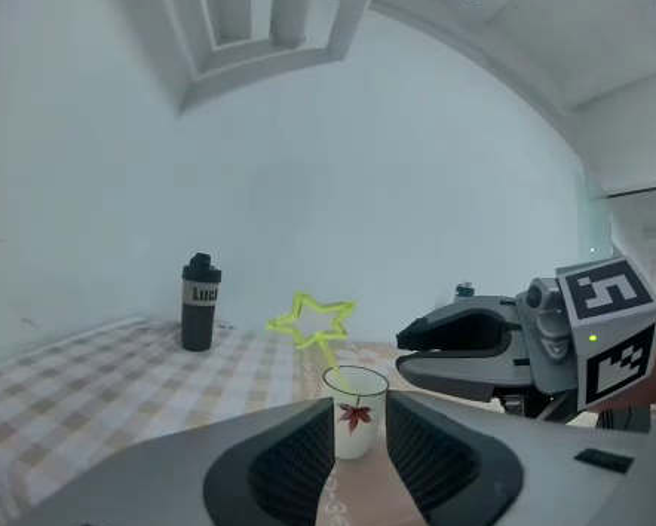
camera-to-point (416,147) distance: 806 mm
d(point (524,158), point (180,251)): 1696 mm
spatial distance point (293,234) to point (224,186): 267 mm
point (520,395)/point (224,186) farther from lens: point (224,186)
